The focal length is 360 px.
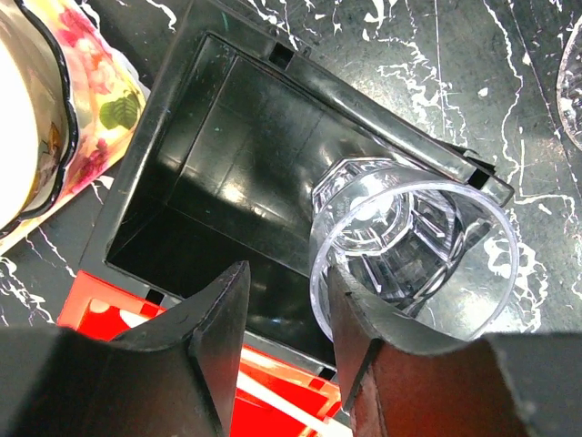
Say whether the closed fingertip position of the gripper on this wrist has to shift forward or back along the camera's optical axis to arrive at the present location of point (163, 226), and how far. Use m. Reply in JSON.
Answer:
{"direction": "forward", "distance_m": 0.048}

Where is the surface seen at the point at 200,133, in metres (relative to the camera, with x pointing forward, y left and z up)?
(0.205, 0.053, 0.051)

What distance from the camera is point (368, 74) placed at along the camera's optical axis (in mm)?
198

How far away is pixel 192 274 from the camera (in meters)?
0.18

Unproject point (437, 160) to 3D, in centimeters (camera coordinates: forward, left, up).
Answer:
(13.7, -5.6, 2.4)

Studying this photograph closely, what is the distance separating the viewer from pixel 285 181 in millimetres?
216

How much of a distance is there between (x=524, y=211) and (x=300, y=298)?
156 mm

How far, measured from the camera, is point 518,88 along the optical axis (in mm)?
201

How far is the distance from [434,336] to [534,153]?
19.8cm

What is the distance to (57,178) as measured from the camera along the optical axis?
16.9cm

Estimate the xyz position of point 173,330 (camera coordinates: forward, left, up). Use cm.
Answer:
(7.5, 2.5, -2.3)

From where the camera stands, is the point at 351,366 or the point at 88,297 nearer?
the point at 351,366

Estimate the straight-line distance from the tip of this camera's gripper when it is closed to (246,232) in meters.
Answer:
0.08

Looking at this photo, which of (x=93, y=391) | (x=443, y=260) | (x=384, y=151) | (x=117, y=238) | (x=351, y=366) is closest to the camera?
(x=93, y=391)

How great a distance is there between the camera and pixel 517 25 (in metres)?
0.19

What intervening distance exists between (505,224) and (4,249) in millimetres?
275

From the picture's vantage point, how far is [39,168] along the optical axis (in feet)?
0.47

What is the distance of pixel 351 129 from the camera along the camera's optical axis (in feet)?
0.67

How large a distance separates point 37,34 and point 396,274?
0.20m

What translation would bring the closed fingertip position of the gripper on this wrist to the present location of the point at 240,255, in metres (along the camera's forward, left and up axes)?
(0.069, 0.030, -0.001)

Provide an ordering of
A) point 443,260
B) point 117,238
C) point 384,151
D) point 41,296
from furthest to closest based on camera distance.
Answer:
point 41,296 > point 384,151 > point 443,260 > point 117,238

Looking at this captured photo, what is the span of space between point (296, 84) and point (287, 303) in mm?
116

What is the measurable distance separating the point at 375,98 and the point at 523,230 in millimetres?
134

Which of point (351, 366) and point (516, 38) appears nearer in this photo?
point (351, 366)

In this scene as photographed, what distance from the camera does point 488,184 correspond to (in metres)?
0.14

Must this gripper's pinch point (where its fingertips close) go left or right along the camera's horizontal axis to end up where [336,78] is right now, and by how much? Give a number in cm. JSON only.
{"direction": "right", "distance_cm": 1.8}

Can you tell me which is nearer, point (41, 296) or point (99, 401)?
point (99, 401)
